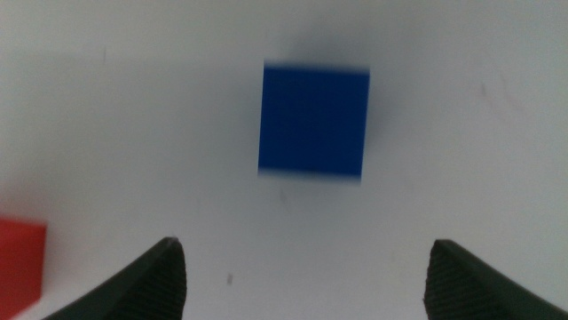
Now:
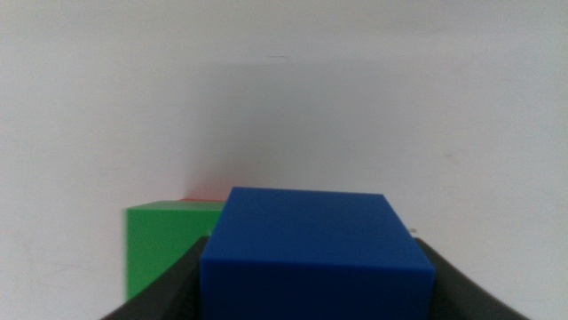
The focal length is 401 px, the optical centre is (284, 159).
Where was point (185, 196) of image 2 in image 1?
out of view
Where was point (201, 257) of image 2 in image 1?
on the gripper
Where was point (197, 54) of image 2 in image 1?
out of view
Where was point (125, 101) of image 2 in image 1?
out of view
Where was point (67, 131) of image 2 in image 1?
out of view
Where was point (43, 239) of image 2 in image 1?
out of view
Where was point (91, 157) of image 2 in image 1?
out of view
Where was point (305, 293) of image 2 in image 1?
moved
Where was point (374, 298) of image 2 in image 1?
moved
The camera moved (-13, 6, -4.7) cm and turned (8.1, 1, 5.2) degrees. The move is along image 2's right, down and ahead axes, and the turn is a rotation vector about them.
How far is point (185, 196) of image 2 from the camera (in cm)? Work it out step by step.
Same point in image 1: out of view, so can't triangulate
Estimated depth ~ 28.8 cm
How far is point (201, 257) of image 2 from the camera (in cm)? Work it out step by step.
Same point in image 1: it moves with the camera, so can't triangulate
Estimated depth ~ 9.8 cm
